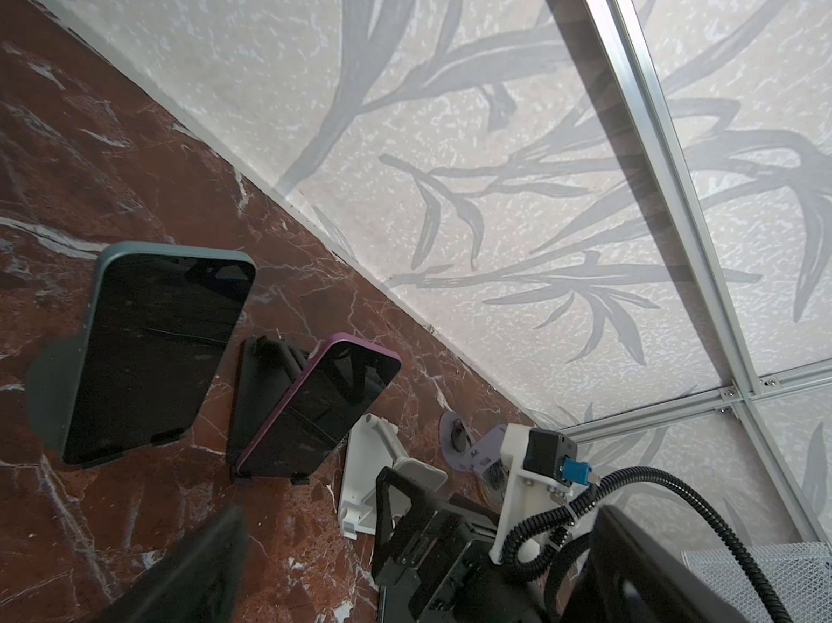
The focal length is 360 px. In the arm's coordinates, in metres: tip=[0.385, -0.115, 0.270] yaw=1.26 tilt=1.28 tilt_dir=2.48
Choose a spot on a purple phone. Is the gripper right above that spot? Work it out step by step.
Purple phone: pixel (348, 373)
Spot straight below the gripper: (104, 587)
Gap right in the picture ~ 0.067 m
Gap up in the picture ~ 0.121 m
Picture right, in the arm's axes = (cos(yaw), sin(yaw)) = (cos(1.26), sin(1.26)) = (0.306, 0.952)
Picture up, in the arm's axes = (-sin(yaw), cos(yaw)) = (-0.952, 0.306)
Move = gap right * picture right + gap up * picture up = 0.067 * (0.306, 0.952) + 0.121 * (-0.952, 0.306) = (-0.095, 0.101) m
Target = tip + move = (0.385, -0.115) + (-0.095, 0.101) = (0.290, -0.014) m
Distance to move = sqrt((-0.095)**2 + 0.101**2) = 0.139 m
Lined up (within 0.02 m)? 0.139 >= 0.02, so no
